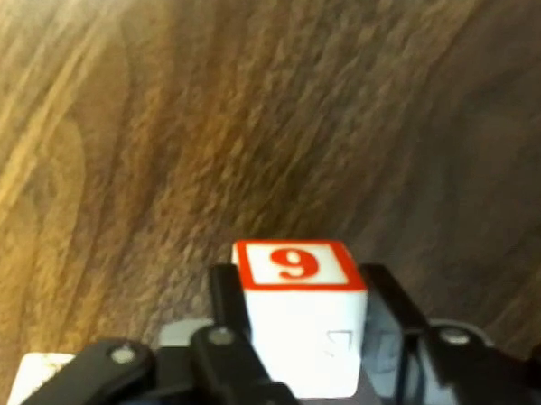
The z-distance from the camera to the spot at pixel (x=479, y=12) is 7 in.
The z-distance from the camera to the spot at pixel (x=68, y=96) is 7 in.
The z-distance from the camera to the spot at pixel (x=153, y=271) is 7 in.
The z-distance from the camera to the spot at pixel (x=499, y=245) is 8 in.
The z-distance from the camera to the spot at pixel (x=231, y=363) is 5 in.
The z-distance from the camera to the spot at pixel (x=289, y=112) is 7 in.
